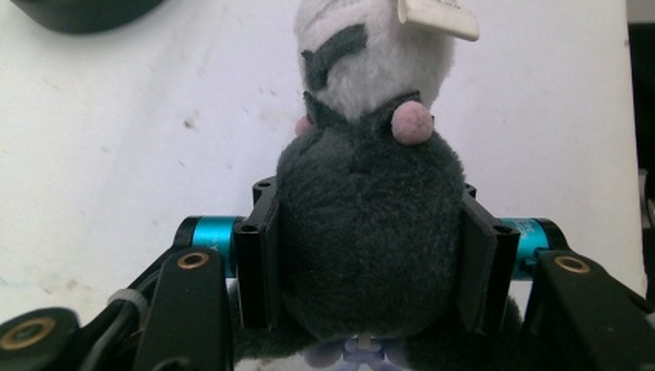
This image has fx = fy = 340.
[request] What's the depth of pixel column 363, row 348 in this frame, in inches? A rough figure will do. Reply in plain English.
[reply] Pixel column 363, row 348 appears at a camera distance of 3 inches.
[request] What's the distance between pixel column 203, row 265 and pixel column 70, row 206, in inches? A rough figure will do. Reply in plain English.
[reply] distance from pixel column 203, row 265 to pixel column 70, row 206 is roughly 8 inches
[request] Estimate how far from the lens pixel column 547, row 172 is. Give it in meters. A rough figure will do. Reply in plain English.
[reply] The range from the camera to pixel column 547, row 172 is 0.18 meters.
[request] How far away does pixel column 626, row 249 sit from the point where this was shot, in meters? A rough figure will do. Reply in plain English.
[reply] The range from the camera to pixel column 626, row 249 is 0.17 meters.
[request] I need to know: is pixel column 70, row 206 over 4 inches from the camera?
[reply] yes
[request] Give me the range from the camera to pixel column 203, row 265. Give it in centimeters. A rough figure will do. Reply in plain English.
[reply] The distance from the camera to pixel column 203, row 265 is 6 centimeters.
